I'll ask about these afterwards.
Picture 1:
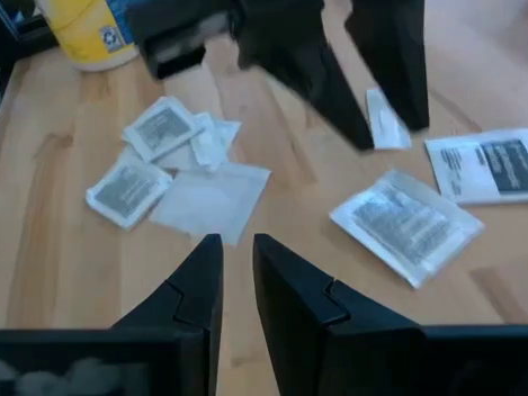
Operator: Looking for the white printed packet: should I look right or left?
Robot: right
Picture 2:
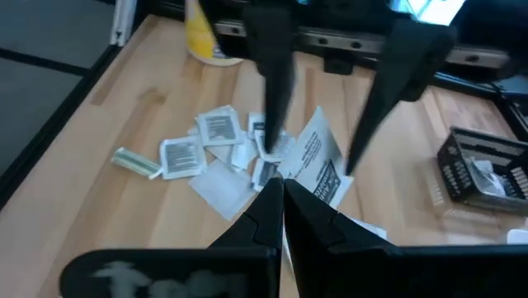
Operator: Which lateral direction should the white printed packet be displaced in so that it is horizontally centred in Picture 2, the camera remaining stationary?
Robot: right
